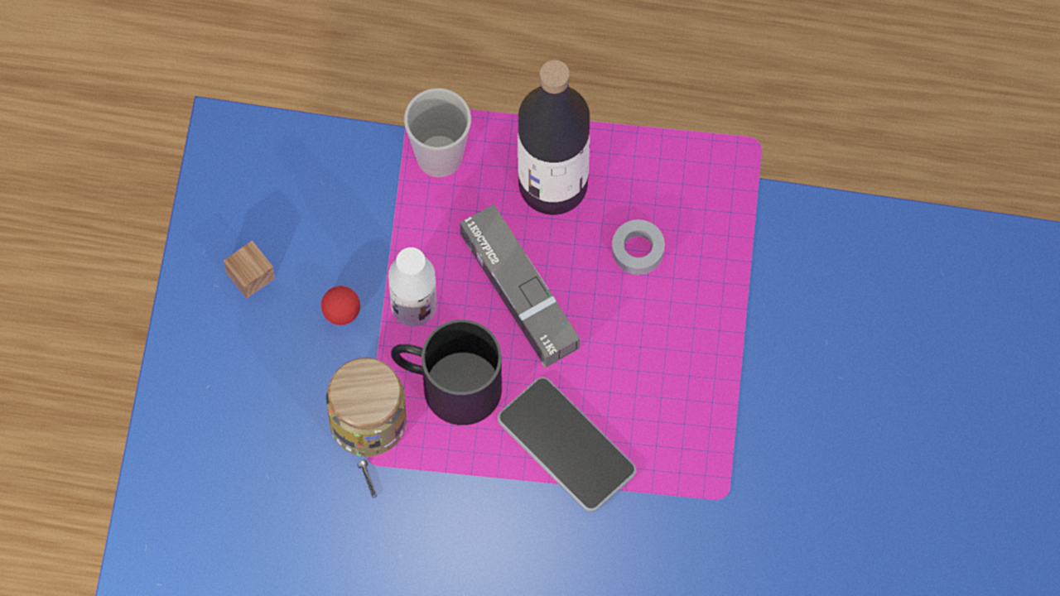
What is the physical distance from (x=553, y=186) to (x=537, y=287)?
0.110 meters

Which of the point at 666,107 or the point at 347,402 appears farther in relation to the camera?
the point at 666,107

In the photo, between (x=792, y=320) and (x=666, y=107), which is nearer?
(x=792, y=320)

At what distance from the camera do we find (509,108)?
18.283 feet

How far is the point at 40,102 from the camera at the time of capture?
219.52 inches

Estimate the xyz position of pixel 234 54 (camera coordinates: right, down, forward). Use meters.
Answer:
(-0.374, -0.309, 5.599)

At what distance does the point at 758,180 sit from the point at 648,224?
137 mm

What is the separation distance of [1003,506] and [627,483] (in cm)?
40.0

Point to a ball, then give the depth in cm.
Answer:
(340, 305), 472.4 cm

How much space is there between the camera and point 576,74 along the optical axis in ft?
18.336

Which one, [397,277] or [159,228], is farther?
[159,228]

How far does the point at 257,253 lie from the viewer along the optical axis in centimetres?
474.8

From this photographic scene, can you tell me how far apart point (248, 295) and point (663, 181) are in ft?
1.540

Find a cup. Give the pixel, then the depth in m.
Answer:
(438, 130), 4.818 m

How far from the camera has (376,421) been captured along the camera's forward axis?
181.67 inches

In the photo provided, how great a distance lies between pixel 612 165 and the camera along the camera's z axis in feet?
15.822

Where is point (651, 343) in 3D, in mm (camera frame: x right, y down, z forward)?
(130, 49, 4750)

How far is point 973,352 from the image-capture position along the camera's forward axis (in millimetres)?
4749

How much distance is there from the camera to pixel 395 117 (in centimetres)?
556.9
